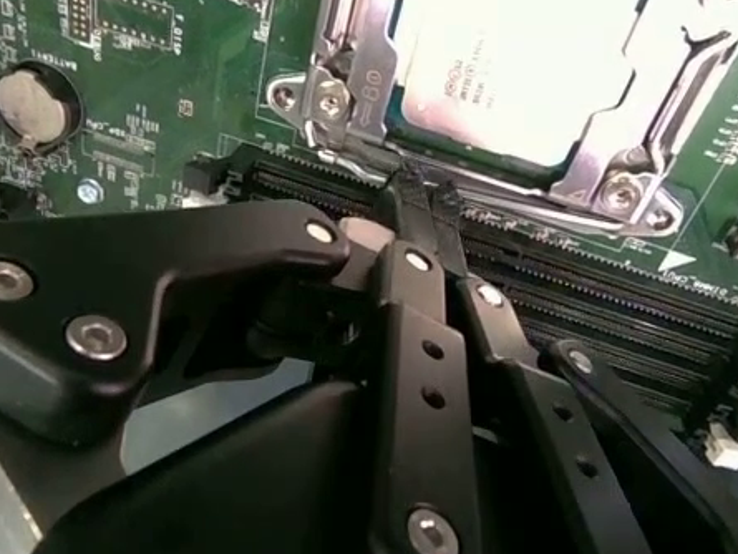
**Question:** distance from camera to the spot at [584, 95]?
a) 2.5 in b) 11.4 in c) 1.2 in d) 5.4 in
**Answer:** d

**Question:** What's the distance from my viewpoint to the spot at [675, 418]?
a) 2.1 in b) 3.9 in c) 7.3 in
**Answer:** c

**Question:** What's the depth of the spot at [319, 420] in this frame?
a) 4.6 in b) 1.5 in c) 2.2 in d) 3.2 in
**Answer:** d

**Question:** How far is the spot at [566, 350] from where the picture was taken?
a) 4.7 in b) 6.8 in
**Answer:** a

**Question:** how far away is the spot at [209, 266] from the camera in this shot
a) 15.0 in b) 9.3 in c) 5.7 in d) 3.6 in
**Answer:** d

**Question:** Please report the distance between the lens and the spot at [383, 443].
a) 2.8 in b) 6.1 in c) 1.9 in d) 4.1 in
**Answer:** a

